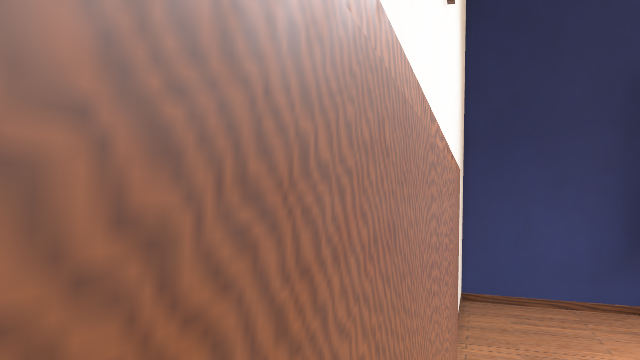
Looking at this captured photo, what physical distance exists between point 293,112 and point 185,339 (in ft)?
0.456

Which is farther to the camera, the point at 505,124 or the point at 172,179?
the point at 505,124

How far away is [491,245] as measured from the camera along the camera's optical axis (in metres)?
5.404

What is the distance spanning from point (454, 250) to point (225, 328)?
249.4cm

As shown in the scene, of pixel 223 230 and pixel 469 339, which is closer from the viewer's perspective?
pixel 223 230

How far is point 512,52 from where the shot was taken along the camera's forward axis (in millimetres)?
5416

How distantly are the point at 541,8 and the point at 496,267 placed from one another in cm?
280.0

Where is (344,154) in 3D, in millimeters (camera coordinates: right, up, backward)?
(19, 19, -381)

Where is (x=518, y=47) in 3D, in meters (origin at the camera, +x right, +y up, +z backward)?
(2.132, 1.423, -5.400)

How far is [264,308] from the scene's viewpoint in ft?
0.783

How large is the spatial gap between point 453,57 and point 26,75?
9.508 feet

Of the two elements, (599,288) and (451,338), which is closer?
(451,338)

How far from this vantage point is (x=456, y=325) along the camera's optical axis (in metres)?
3.065

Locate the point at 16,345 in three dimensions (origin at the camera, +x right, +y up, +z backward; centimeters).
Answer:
(-6.6, -3.6, -10.9)

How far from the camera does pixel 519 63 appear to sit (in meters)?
5.391

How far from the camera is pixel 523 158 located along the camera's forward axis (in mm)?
5343

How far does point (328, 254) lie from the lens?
0.343m

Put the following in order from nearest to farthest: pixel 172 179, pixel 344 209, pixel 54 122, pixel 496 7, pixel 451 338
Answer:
pixel 54 122 → pixel 172 179 → pixel 344 209 → pixel 451 338 → pixel 496 7

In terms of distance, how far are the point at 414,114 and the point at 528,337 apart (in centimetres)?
376.1

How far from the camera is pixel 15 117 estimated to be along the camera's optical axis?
10.8cm

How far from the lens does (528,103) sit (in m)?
5.349

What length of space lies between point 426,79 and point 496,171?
173.97 inches

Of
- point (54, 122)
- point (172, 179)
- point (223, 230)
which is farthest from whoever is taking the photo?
point (223, 230)
